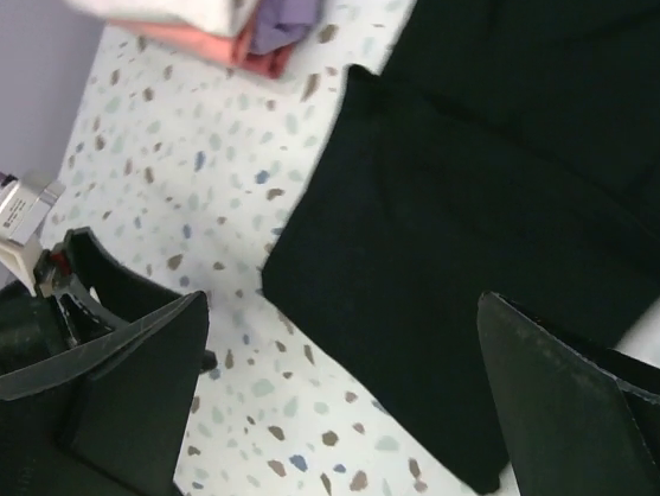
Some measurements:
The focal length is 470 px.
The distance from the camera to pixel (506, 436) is 5 inches.
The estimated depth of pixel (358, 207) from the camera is 14 inches.
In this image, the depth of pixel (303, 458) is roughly 15 inches.
